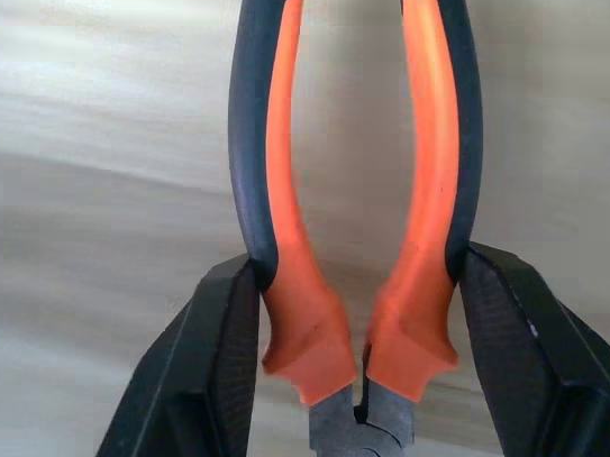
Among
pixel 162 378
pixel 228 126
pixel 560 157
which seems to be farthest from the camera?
pixel 560 157

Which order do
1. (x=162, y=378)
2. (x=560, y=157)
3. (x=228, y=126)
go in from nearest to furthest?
(x=162, y=378) < (x=228, y=126) < (x=560, y=157)

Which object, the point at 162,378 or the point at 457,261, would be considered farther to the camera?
the point at 457,261

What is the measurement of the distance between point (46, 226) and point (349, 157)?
0.321 ft

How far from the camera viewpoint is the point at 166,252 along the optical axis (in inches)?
5.40

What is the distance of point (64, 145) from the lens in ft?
0.46

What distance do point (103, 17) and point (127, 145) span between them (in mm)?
41

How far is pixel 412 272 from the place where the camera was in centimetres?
8.8

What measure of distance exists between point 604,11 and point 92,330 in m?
0.18

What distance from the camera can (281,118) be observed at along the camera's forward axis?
8.3 cm

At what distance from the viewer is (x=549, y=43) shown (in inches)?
4.83

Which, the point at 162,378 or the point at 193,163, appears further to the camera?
the point at 193,163

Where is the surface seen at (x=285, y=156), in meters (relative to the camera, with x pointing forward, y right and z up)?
(0.084, -0.004, 0.014)

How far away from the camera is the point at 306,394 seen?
3.68 inches

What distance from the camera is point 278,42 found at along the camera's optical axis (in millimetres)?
82

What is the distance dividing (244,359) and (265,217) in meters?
0.03

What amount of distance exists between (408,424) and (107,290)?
9.8 cm

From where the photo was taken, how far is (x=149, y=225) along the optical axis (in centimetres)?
13.8

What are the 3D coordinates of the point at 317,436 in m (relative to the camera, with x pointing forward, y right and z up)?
(0.093, 0.003, -0.044)

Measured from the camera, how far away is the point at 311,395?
9.4 cm

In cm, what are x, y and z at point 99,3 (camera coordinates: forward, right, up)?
(14.0, -6.5, 7.1)

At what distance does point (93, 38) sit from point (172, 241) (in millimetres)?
69

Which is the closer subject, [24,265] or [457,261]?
[457,261]
